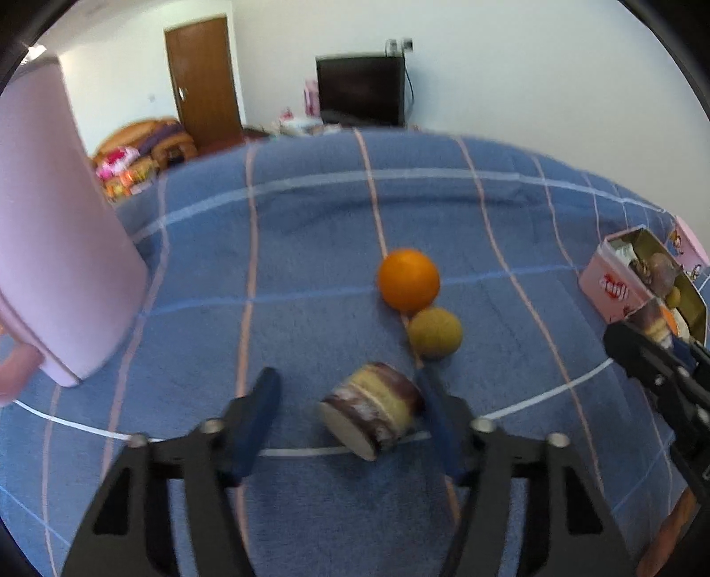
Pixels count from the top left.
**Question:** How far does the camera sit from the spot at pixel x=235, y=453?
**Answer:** Around 64mm.

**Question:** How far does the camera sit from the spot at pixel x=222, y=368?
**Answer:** Around 131mm.

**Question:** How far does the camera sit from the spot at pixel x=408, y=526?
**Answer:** Around 83mm.

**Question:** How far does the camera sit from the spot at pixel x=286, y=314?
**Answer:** Around 154mm.

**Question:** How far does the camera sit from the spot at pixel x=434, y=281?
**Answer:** Around 143mm.

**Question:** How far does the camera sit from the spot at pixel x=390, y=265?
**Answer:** Around 145mm.

